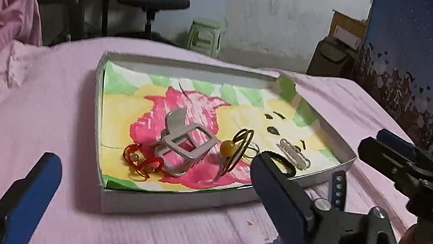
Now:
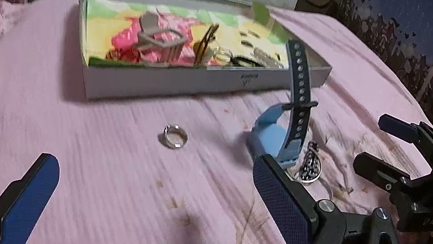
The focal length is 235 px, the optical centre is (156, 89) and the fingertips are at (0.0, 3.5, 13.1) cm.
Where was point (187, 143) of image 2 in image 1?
out of view
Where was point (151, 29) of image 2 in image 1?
[177, 129]
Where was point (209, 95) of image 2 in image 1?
[233, 206]
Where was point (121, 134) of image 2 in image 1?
out of view
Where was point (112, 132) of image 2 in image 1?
out of view
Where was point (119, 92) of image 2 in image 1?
[138, 209]
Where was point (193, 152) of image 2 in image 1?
out of view
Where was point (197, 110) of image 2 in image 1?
[220, 228]
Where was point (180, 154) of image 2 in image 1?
out of view
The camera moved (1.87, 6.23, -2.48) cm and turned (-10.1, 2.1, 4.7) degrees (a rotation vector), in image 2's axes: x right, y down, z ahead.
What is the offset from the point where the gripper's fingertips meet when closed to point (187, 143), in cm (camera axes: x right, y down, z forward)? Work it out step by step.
In image 1: out of view, so can't triangulate
Depth by eye ≈ 18.2 cm
Right of the camera = (x − centre x) × depth / focal length = (187 − 156) × 18.2 / 235 = 2.4 cm
Down from the camera = (y − centre y) × depth / focal length = (143 − 89) × 18.2 / 235 = 4.2 cm
From the fingertips = (right, down, depth) − fingertips = (2.4, 4.2, 18.2) − (0.0, 3.5, 13.1) = (2.4, 0.7, 5.1) cm
Between the fingers? no
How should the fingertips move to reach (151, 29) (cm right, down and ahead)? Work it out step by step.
In image 1: (177, 129)
Lens distortion: small
With the camera's turn undone = (177, 129) rotated by (10.1, -2.1, -4.7) degrees = (170, 86)
Disparity in y = 86 − 29 = 57 px
Pixels from centre = 86 − 89 = -3 px
Depth = (focal length × move down − pixels from centre × move ahead) / disparity = (235 × 6.23 − (-3) × (-2.48)) / 57 = (1464.05 − 7.44) / 57 = 1456.61 / 57 = 25.6 cm
Right of the camera = (x − centre x) × depth / focal length = (151 − 156) × 25.6 / 235 = -0.5 cm
Down from the camera = (y − centre y) × depth / focal length = (29 − 89) × 25.6 / 235 = -6.5 cm
From the fingertips = (right, down, depth) − fingertips = (-0.5, -6.5, 25.6) − (0.0, 3.5, 13.1) = (-0.5, -10.0, 12.5) cm
Between the fingers? no
